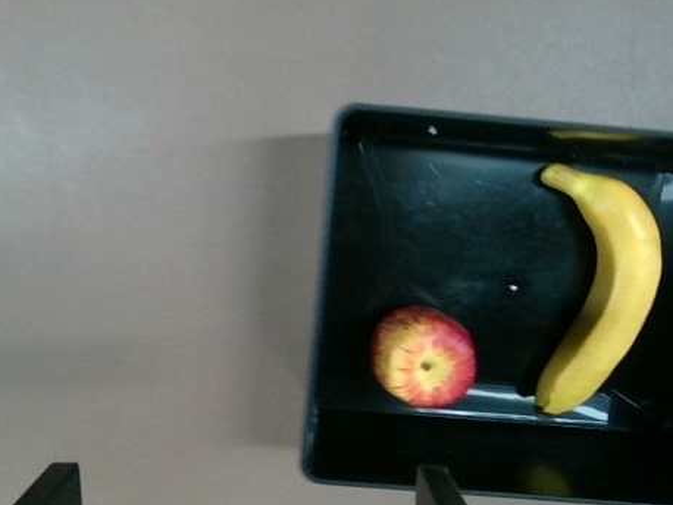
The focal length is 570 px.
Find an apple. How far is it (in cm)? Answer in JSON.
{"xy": [420, 348], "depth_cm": 39.1}
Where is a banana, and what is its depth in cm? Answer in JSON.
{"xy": [600, 336], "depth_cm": 41.4}
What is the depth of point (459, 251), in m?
0.441
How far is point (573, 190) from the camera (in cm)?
41.3
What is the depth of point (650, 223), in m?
0.400
